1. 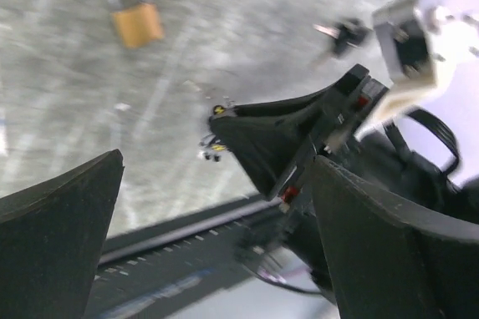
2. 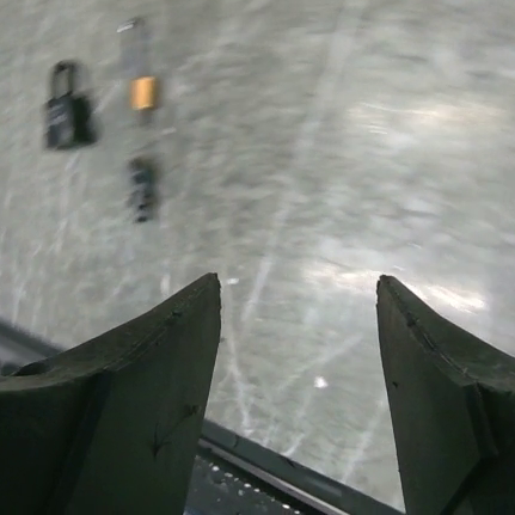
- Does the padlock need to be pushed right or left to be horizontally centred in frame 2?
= right
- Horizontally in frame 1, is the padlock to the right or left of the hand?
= left
